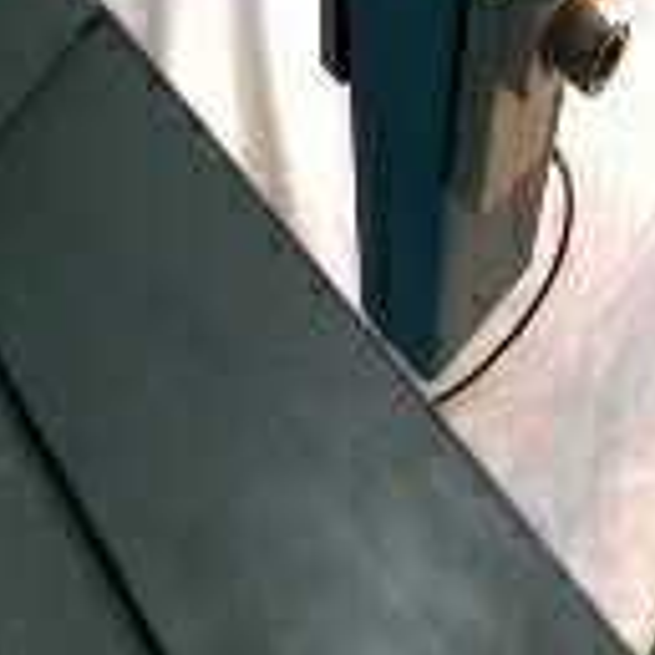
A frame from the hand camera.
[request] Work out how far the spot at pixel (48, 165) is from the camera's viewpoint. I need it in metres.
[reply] 0.613
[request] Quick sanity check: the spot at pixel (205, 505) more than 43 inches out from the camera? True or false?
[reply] False.
